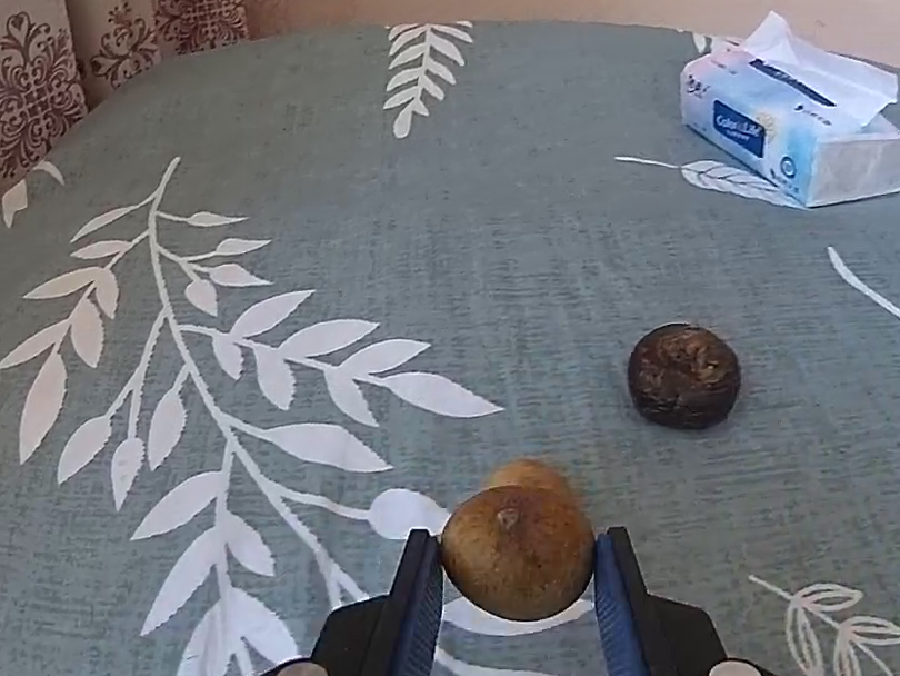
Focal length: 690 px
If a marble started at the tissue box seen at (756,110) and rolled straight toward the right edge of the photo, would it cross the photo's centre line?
no

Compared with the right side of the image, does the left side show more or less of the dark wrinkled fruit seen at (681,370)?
less

